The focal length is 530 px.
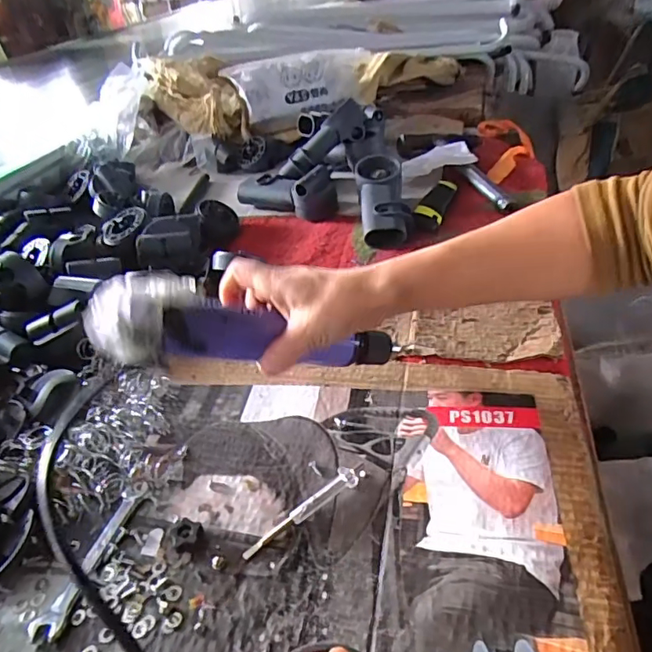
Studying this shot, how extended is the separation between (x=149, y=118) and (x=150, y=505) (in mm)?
817

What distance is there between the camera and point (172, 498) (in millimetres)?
405

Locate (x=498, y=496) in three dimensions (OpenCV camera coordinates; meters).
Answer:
(0.123, 0.122, 0.377)

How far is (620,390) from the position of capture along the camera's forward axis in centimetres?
89.0

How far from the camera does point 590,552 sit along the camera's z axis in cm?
33.8

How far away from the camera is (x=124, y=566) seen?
1.187 feet

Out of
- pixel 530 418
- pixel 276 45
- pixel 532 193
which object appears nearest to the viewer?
pixel 530 418

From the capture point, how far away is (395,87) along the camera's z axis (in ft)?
3.54

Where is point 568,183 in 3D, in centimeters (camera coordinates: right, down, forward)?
(117.0, -68.6, 254.4)

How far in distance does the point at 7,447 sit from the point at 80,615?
0.581ft

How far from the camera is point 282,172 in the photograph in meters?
0.85

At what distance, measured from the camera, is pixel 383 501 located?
1.283 feet

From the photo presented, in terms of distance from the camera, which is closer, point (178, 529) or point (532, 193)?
point (178, 529)

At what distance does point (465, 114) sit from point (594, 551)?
34.62 inches

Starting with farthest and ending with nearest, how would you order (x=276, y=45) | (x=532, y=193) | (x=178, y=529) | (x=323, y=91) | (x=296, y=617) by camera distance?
(x=276, y=45), (x=323, y=91), (x=532, y=193), (x=178, y=529), (x=296, y=617)

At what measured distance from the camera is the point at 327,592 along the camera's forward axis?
0.34 m

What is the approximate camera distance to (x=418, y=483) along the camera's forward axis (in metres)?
0.40

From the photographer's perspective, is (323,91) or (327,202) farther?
(323,91)

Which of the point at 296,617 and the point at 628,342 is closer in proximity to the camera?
the point at 296,617

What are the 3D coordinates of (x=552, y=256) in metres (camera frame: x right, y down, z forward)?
(0.153, -0.047, 0.357)

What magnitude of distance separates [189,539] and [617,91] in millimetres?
2550

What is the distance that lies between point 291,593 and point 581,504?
0.680ft

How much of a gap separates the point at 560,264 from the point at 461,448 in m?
0.16
